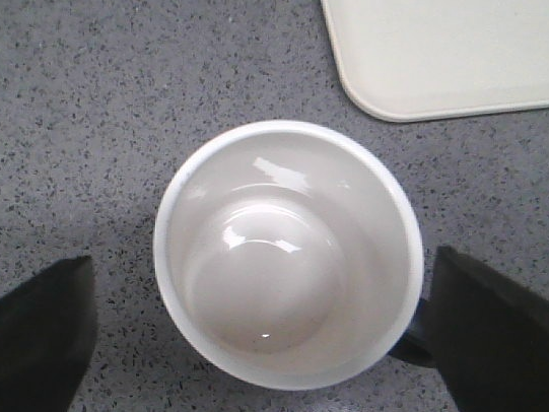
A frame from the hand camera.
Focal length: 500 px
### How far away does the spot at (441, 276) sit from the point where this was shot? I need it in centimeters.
About 10.0 cm.

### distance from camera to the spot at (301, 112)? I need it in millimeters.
About 286 mm.

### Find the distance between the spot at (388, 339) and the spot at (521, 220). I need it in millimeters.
About 152 mm.

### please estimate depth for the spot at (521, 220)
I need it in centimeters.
About 28.2 cm.

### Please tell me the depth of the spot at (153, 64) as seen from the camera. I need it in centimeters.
About 28.3 cm.

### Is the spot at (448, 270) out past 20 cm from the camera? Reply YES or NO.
NO.

